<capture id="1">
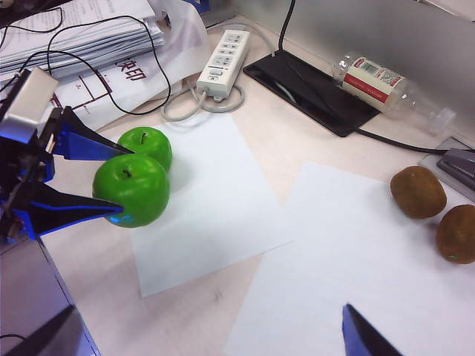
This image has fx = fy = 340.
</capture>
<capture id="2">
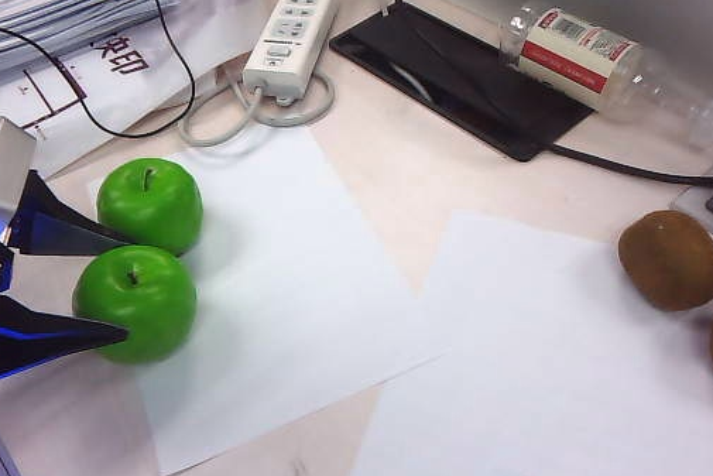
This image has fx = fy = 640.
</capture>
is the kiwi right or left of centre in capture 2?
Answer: Right.
